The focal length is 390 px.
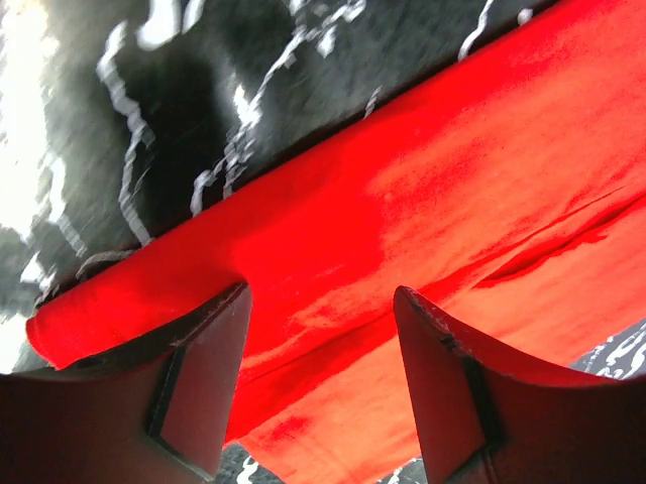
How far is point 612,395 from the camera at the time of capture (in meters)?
0.042

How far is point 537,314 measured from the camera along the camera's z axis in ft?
0.758

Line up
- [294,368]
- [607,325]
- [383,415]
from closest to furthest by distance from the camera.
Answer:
[294,368], [383,415], [607,325]

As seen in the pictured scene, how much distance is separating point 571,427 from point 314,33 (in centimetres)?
11.2

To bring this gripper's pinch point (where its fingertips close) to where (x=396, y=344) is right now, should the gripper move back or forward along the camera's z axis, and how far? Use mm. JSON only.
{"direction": "forward", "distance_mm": 41}

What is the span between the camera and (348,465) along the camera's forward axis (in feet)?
0.800

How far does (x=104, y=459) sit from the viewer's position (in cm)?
6.0

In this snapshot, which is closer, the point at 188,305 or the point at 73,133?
the point at 73,133

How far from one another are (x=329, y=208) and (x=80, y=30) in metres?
0.085

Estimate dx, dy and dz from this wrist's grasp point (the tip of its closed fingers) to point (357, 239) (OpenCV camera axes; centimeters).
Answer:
(1.4, -2.2, 0.0)

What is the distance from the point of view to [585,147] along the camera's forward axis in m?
0.171

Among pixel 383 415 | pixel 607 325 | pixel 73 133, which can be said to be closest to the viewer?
pixel 73 133

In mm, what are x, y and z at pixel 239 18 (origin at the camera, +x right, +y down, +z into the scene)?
(-23, -61, 105)

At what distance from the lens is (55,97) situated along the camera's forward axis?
0.100 metres

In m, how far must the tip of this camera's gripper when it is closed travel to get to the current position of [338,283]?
0.012

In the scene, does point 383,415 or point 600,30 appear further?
point 383,415

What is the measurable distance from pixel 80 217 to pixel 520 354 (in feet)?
0.409

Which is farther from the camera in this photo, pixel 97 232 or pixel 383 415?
pixel 383 415

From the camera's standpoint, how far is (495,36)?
0.134 metres

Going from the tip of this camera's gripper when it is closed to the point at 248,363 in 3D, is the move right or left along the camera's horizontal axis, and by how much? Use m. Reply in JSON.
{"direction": "left", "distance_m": 0.029}

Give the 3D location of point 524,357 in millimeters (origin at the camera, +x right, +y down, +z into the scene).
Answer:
(42, 24, 82)

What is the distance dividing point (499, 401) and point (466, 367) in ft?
0.047

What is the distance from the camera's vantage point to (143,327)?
13.3cm

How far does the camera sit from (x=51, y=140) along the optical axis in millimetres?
105

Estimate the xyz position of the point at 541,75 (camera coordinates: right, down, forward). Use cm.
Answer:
(7.8, -6.1, 14.0)

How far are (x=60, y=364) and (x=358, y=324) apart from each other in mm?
113
